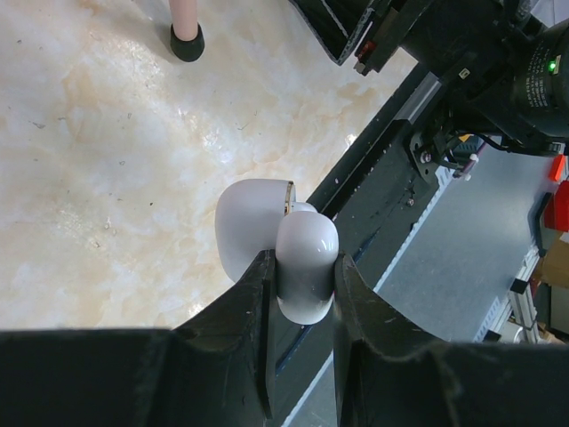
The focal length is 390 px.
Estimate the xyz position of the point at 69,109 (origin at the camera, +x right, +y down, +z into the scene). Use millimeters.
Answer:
(-118, -57, 216)

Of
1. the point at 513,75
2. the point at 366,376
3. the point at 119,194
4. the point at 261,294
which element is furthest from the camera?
the point at 119,194

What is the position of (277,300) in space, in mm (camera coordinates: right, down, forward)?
(-2, 31, 136)

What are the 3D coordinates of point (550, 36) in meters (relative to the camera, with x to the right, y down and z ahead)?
(0.118, -0.079, 0.163)

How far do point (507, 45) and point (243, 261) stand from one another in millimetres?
186

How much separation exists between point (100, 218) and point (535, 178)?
74.9 centimetres

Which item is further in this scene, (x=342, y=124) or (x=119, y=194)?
(x=342, y=124)

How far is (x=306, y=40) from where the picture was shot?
0.304 meters

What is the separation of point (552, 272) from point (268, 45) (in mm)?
3245

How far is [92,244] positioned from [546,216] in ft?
2.779

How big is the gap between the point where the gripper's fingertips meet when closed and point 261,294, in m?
0.049

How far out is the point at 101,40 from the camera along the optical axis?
8.57 inches

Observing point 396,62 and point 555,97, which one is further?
point 396,62

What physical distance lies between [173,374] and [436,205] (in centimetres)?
49.3

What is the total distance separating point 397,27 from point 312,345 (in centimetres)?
29.9

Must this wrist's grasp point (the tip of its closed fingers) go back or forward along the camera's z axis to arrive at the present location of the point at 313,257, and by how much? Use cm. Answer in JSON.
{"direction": "back", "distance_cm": 2.1}

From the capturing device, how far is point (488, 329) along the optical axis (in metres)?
0.719

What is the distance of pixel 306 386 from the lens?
396 millimetres

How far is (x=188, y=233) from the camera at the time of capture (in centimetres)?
27.8

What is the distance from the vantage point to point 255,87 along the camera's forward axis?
0.285 meters

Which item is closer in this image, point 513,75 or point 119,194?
point 513,75

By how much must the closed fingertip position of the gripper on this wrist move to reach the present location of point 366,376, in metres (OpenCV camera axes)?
(0.006, 0.008, -0.085)

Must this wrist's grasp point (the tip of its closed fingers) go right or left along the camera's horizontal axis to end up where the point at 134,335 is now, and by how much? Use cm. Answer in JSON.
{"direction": "left", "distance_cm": 2.2}

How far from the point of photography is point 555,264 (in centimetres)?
270.9

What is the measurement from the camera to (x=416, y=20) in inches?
8.13

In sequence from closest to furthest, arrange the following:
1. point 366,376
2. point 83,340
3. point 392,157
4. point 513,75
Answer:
point 83,340, point 366,376, point 513,75, point 392,157

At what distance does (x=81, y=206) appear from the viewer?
0.757ft
